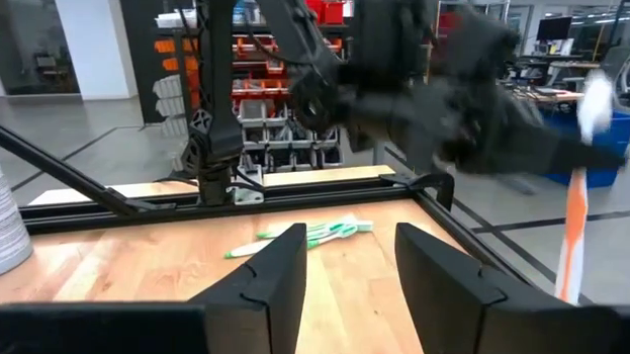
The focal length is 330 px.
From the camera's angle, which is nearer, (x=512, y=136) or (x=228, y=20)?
(x=512, y=136)

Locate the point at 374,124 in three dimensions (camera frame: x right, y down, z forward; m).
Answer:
(0.055, -0.048, 0.300)

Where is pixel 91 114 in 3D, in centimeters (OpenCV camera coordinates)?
(-347.6, -96.8, 503.4)

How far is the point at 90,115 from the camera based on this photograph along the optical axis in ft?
16.30

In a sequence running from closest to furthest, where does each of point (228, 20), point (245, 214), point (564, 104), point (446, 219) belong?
point (228, 20) → point (446, 219) → point (245, 214) → point (564, 104)

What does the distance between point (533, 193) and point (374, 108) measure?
278.7 centimetres

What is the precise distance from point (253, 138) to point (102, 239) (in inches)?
67.23

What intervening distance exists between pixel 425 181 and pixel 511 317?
59.1cm

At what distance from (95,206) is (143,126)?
168.54 inches

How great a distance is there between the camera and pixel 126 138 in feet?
12.60

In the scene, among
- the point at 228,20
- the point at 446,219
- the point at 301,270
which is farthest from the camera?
the point at 446,219

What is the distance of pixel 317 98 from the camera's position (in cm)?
33.0

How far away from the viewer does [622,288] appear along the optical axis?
4.954 feet

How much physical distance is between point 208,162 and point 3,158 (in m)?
4.03

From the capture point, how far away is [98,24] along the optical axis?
15.829 feet

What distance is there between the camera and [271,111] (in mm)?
2148

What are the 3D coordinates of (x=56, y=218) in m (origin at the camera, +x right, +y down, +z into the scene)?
(-0.426, 0.069, 0.531)

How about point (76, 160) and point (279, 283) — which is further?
point (76, 160)

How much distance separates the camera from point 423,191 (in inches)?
23.89

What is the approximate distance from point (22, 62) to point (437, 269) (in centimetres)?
686.4

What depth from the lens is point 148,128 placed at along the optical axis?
4.22 meters

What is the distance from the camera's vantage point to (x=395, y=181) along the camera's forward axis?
2.088 ft
